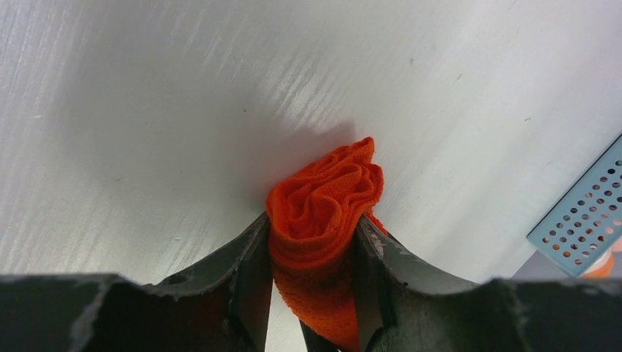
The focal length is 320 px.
**Question:** Determine how far the end effector tips are from the orange-red towel at (323, 213). [m]
**Answer:** 0.03

